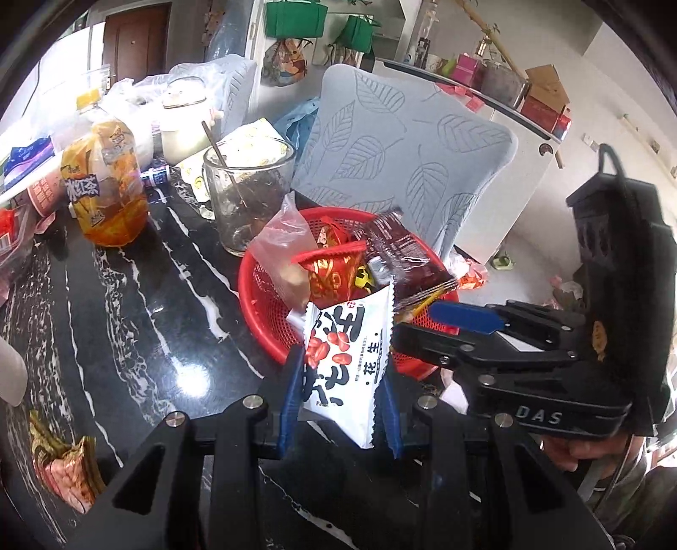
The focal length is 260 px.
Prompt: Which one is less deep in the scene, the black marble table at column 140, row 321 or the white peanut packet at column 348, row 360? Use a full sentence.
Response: Looking at the black marble table at column 140, row 321 and the white peanut packet at column 348, row 360, what sits nearer the lens is the white peanut packet.

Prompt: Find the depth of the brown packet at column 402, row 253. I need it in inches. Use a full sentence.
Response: The distance from the camera to the brown packet at column 402, row 253 is 7.9 in.

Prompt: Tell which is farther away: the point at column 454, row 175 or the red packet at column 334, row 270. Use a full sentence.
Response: When the point at column 454, row 175 and the red packet at column 334, row 270 are compared by camera distance, the farther is the point at column 454, row 175.

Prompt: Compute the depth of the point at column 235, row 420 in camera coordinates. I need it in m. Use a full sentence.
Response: In camera coordinates, the point at column 235, row 420 has a depth of 0.067 m.

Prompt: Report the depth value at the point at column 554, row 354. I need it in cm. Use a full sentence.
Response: The depth of the point at column 554, row 354 is 8.9 cm.

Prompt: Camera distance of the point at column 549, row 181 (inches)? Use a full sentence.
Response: The point at column 549, row 181 appears at a camera distance of 60.8 in.

